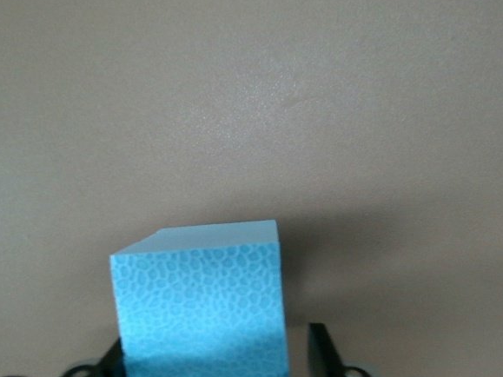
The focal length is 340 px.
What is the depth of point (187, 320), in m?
0.115
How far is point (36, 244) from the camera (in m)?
0.176
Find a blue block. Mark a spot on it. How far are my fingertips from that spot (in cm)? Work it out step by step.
Where the fingertips would meet: pixel (228, 335), depth ≈ 16.4 cm
Blue block: pixel (197, 288), depth ≈ 11.3 cm
Forward = object depth − fingertip depth = 11.3 − 16.4 = -5.1 cm
Right of the fingertips ≈ -0.7 cm
Down from the fingertips ≈ -3.5 cm
Straight-line distance = √(forward² + right² + down²) = √((-5.1)² + (-0.7)² + (-3.5)²) = 6.2 cm
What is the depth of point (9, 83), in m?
0.167
